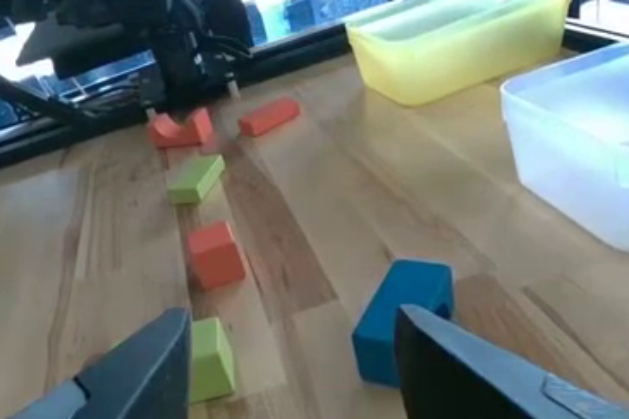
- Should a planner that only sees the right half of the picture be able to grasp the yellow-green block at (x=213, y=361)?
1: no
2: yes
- 1: no
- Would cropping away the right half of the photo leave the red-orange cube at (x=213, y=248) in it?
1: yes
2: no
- 1: yes
